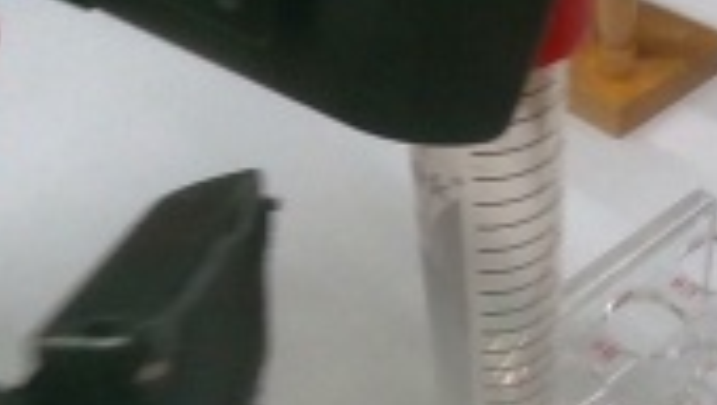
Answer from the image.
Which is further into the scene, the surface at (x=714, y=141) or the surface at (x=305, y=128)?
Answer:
The surface at (x=305, y=128).
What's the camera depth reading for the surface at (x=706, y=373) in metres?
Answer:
About 0.172 metres.
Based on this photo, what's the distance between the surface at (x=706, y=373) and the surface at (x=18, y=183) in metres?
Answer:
About 0.298 metres.
